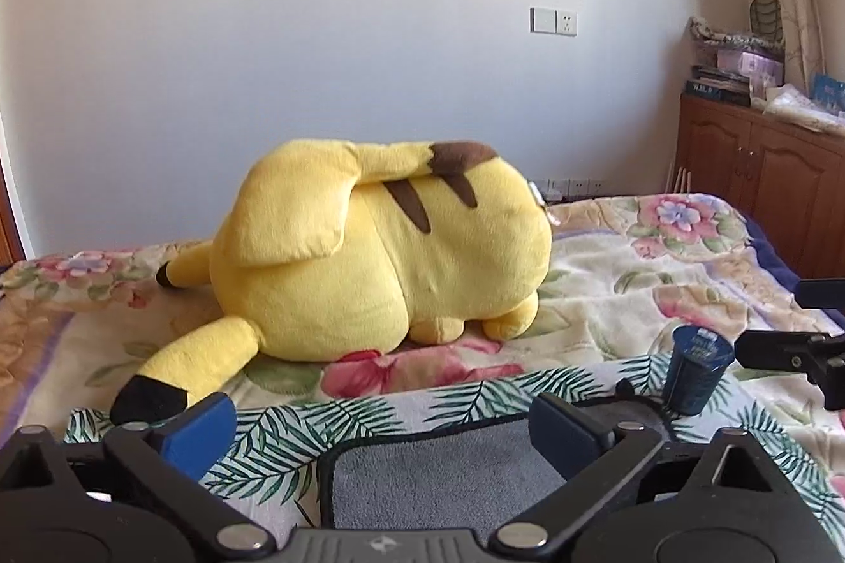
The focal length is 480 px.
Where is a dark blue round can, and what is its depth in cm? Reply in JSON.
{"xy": [694, 370], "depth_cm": 34.5}
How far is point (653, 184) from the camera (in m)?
1.584
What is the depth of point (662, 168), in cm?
155.7
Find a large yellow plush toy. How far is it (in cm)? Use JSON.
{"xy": [382, 261], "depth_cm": 47.3}
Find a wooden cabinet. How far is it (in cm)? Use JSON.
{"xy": [784, 185], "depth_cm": 102.4}
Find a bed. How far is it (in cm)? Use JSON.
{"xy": [624, 268], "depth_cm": 66.5}
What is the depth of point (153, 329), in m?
0.539
